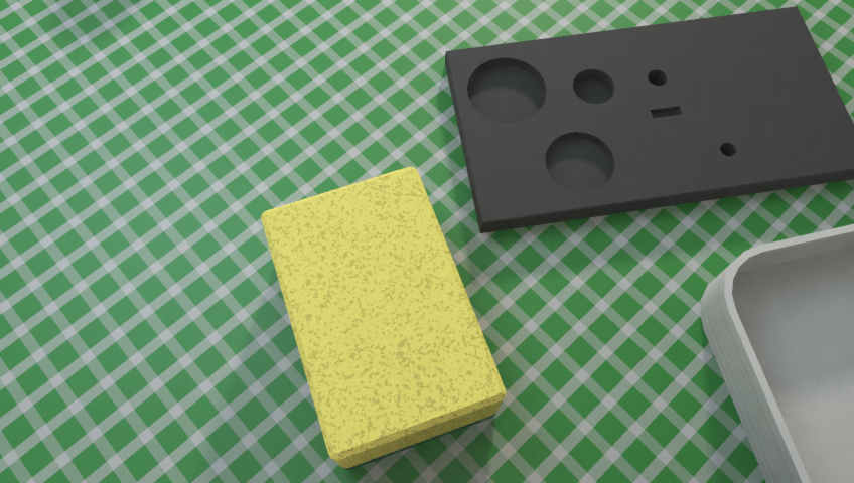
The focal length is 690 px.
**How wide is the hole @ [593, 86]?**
0.02 m

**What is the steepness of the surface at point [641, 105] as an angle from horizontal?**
0°

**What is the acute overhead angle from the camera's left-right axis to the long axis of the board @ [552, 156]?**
9°

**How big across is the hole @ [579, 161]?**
0.03 m

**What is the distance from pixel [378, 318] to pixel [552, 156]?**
0.12 m

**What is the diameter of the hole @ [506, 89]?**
0.04 m

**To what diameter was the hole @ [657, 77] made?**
0.01 m

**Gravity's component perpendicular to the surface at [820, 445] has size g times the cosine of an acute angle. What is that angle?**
0°

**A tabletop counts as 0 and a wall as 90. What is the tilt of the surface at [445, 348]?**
0°

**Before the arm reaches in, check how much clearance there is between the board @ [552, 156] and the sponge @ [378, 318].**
0.02 m

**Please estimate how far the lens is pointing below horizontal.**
66°

